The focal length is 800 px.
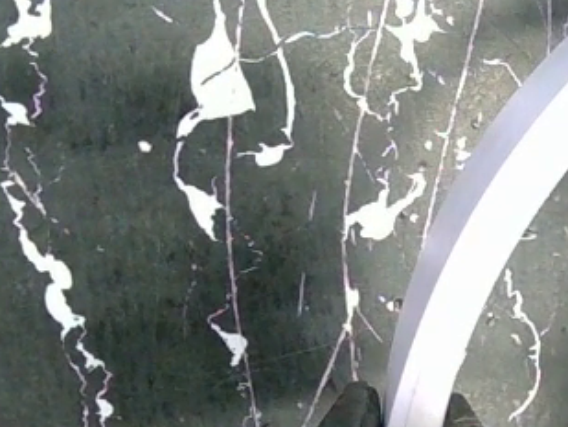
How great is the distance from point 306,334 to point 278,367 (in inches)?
0.43

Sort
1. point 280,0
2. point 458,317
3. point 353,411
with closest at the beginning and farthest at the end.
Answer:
point 458,317
point 353,411
point 280,0

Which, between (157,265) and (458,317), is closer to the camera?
(458,317)

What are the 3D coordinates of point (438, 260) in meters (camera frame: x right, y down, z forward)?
(0.021, 0.006, 0.105)

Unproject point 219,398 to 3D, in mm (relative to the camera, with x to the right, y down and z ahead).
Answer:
(-16, 46, 200)

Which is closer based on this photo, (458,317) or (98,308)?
(458,317)

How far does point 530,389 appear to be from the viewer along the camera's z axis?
200 mm

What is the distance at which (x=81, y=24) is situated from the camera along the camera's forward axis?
0.192 m

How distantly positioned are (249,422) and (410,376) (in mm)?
103

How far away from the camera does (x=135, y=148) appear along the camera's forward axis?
19.5 centimetres

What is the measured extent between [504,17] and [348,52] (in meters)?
0.039

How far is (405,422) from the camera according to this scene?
0.107 m

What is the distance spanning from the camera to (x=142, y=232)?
197 mm

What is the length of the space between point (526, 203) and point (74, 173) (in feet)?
0.407

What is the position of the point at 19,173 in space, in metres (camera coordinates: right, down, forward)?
(-0.059, -0.008, 0.196)

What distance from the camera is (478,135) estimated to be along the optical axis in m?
0.194

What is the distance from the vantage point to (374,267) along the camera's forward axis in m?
0.197

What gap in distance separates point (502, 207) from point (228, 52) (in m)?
0.107

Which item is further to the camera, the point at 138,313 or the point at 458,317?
the point at 138,313

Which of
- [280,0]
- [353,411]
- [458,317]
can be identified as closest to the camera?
[458,317]

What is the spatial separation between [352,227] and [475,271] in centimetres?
9.5

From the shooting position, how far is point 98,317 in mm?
199

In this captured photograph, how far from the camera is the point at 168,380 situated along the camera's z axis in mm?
200
